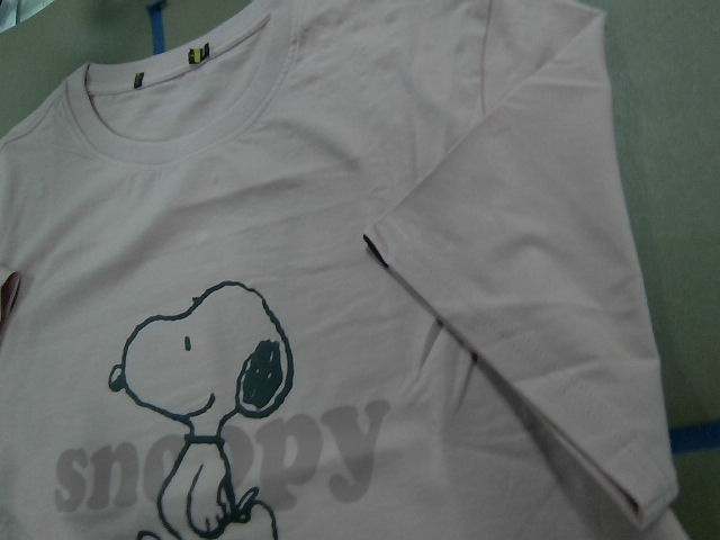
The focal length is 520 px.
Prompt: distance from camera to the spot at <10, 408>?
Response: About 335mm

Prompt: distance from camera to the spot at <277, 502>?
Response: About 259mm

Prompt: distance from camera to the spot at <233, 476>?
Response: About 270mm

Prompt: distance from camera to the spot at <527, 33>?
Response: About 274mm

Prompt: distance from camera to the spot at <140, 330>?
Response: About 315mm

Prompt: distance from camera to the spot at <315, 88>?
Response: About 313mm

